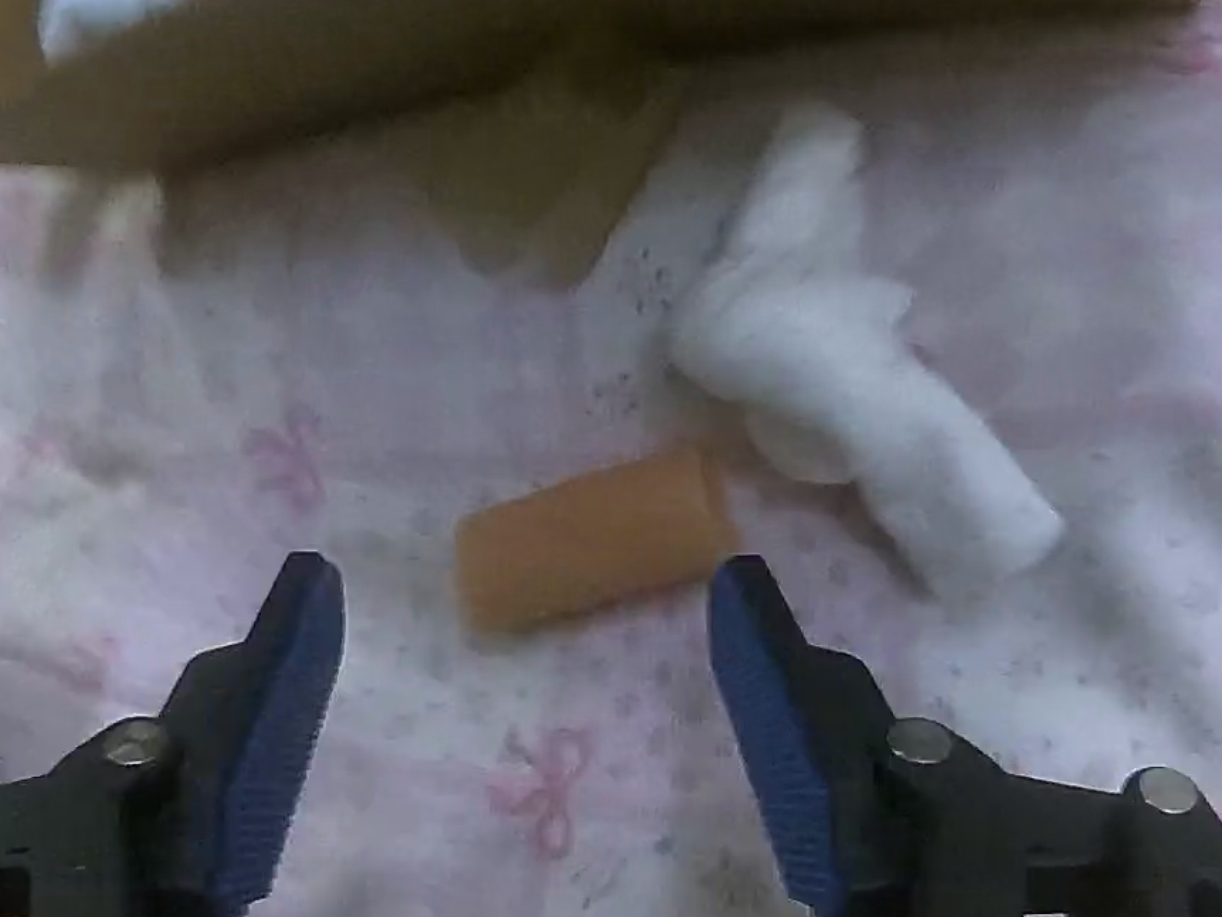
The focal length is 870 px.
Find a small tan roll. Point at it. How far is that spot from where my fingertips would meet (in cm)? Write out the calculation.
Where the fingertips would meet: at (533, 597), depth ≈ 12.9 cm
Small tan roll: at (631, 527), depth ≈ 14.3 cm
Ahead = object depth − fingertip depth = 14.3 − 12.9 = 1.4 cm
Right of the fingertips ≈ 1.7 cm
Down from the fingertips ≈ -0.8 cm
Straight-line distance = √(ahead² + right² + down²) = √(1.4² + 1.7² + (-0.8)²) = 2.3 cm
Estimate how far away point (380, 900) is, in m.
0.147
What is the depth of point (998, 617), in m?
0.115
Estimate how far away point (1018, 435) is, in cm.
11.3
